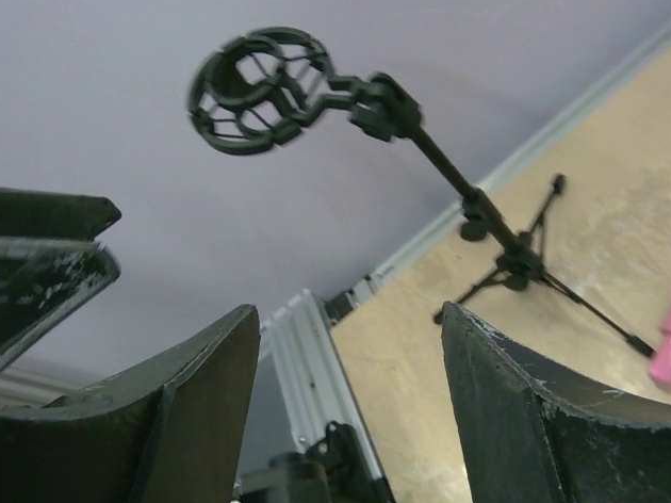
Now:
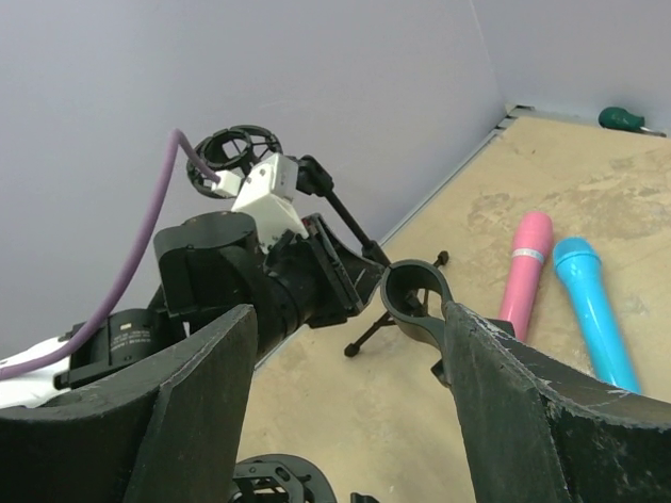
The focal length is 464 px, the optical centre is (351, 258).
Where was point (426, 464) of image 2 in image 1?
hidden
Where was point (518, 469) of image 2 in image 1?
on the gripper
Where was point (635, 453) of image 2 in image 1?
on the gripper
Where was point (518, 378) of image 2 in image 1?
on the gripper
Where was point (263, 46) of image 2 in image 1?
out of view
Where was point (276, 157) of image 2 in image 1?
moved
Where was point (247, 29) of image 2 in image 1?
out of view
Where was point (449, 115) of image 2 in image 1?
out of view
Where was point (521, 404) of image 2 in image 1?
on the gripper
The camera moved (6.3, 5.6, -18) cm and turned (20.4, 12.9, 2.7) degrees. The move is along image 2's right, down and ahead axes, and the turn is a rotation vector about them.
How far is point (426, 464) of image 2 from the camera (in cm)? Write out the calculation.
In image 1: hidden, so can't triangulate
Estimated depth: about 47.7 cm
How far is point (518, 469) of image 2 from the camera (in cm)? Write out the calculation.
In image 1: it moves with the camera, so can't triangulate
Estimated depth: about 8.7 cm
